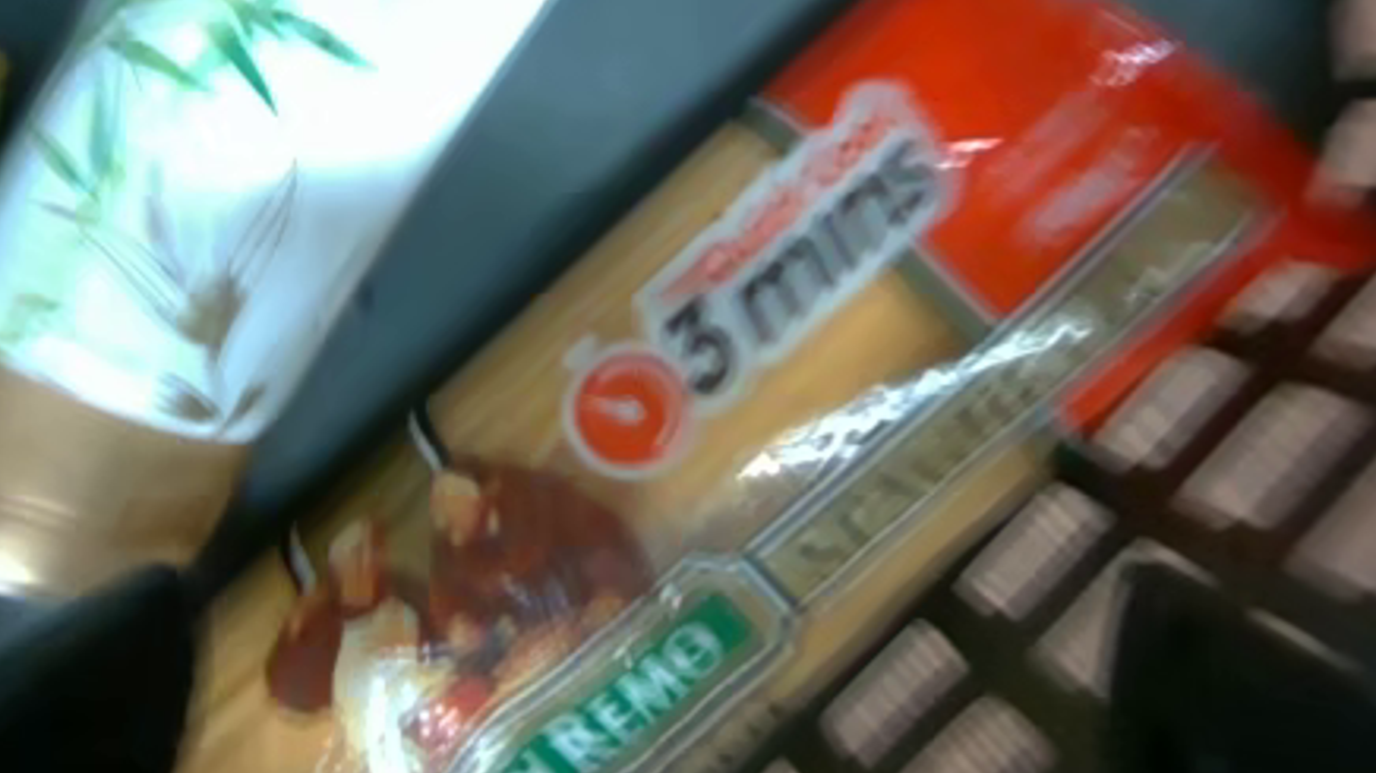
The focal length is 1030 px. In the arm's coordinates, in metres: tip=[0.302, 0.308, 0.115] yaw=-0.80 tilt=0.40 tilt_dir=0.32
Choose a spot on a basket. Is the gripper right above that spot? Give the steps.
Basket: pixel (1371, 462)
Going straight down, the gripper lands at: (554, 436)
Offset right in the image ≈ 0.117 m
Offset up in the image ≈ 0.000 m
Image right, in the arm's axes = (cos(yaw), sin(yaw)) = (cos(-0.80), sin(-0.80)) = (0.697, -0.717)
Image up, in the arm's axes = (-sin(yaw), cos(yaw)) = (0.717, 0.697)
Move = offset right · image right + offset up · image up = 0.117 · (0.697, -0.717) + 0.000 · (0.717, 0.697) = (0.082, -0.084) m
Target = tip + move = (0.302, 0.308) + (0.082, -0.084) = (0.384, 0.224) m
Distance to move = √(0.082² + (-0.084)²) = 0.117 m
Lined up (within 0.02 m)? 0.117 ≥ 0.02, so no
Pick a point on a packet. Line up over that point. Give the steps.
Packet: pixel (664, 506)
Going straight down, the gripper lands at: (554, 436)
Offset right in the image ≈ 0.016 m
Offset up in the image ≈ -0.010 m
Image right, in the arm's axes = (cos(yaw), sin(yaw)) = (cos(-0.80), sin(-0.80)) = (0.697, -0.717)
Image up, in the arm's axes = (-sin(yaw), cos(yaw)) = (0.717, 0.697)
Move = offset right · image right + offset up · image up = 0.016 · (0.697, -0.717) + (-0.010) · (0.717, 0.697) = (0.004, -0.018) m
Target = tip + move = (0.302, 0.308) + (0.004, -0.018) = (0.306, 0.290) m
Distance to move = √(0.004² + (-0.018)²) = 0.018 m
Lined up to begin with (within 0.02 m)? 0.018 < 0.02, so yes
